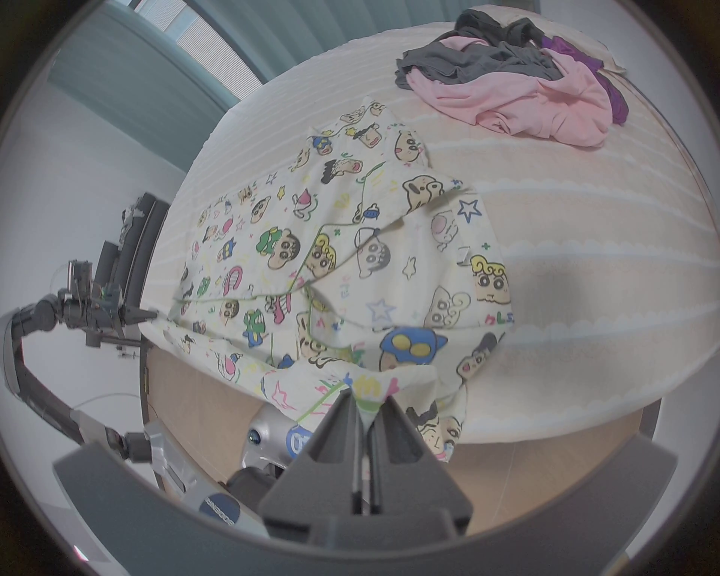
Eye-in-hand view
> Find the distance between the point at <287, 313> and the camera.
21.5 centimetres
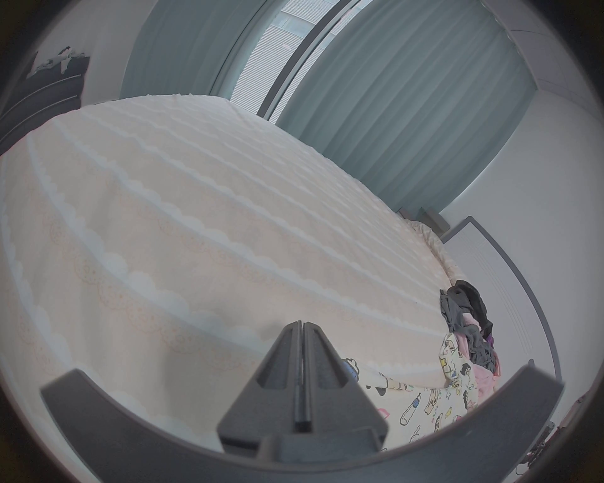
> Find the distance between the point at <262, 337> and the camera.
11.5 centimetres
